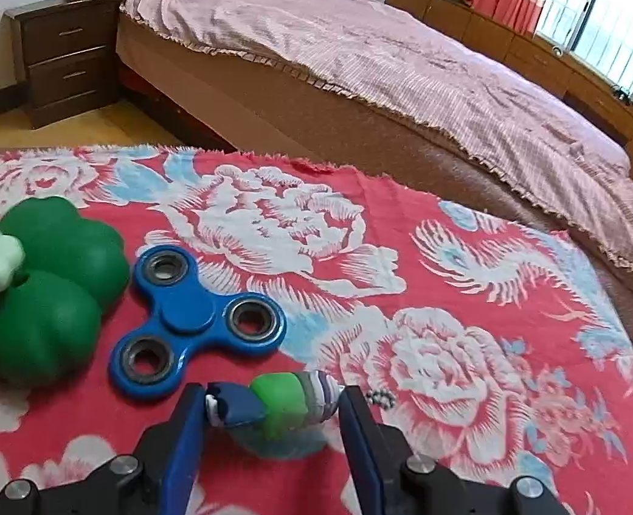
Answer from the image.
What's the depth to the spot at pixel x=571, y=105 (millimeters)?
2160
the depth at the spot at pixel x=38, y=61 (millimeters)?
971
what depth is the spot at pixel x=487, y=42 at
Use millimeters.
2375
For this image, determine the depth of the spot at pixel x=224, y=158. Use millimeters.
237
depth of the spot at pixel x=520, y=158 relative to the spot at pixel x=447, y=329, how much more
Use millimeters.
446
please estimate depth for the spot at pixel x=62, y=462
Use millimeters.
91
